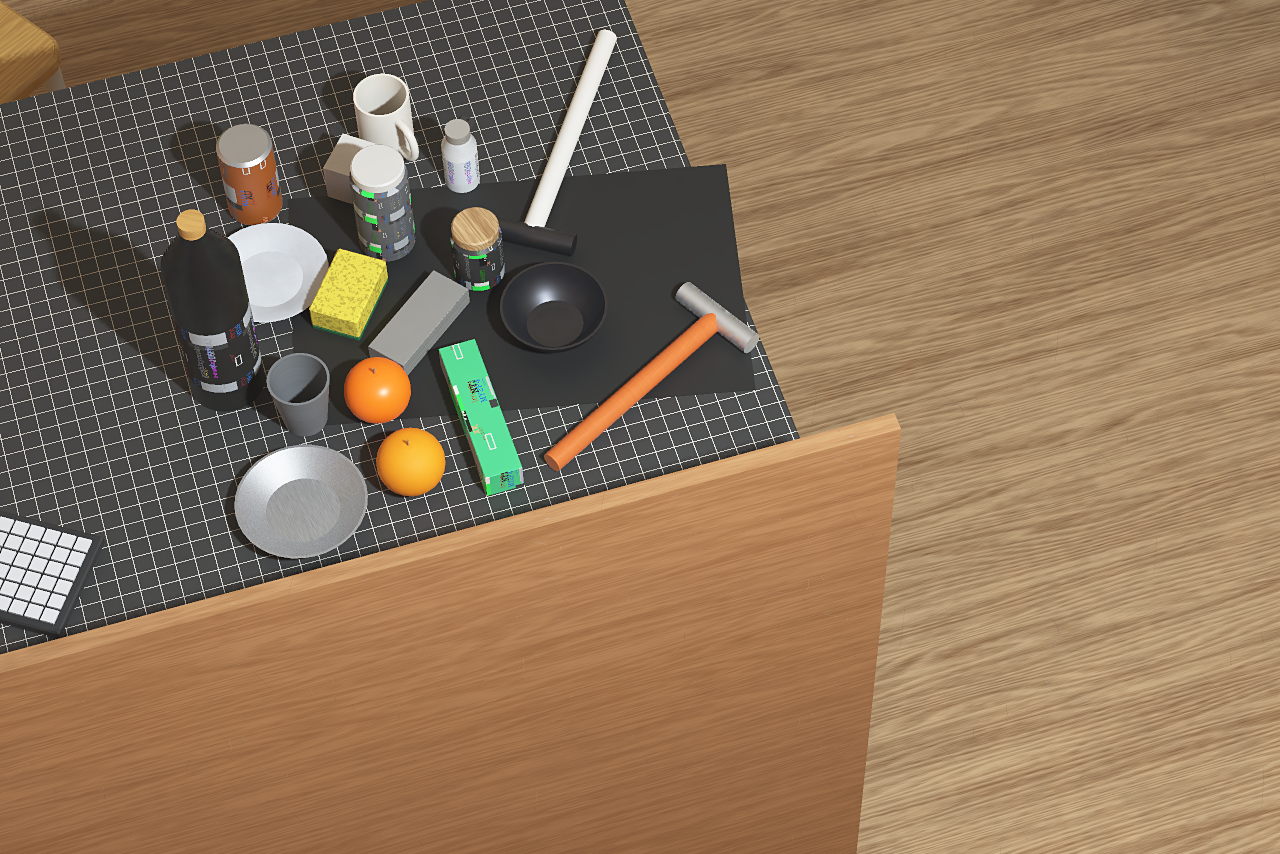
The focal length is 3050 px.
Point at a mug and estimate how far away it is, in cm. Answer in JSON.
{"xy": [385, 114], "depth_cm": 374.7}
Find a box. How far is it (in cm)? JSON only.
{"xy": [481, 417], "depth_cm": 347.5}
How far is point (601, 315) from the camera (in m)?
3.559
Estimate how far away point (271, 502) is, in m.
3.460
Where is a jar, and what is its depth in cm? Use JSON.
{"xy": [477, 249], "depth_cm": 354.7}
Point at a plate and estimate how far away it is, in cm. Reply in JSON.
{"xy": [279, 269], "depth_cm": 363.6}
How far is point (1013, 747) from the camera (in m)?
4.242
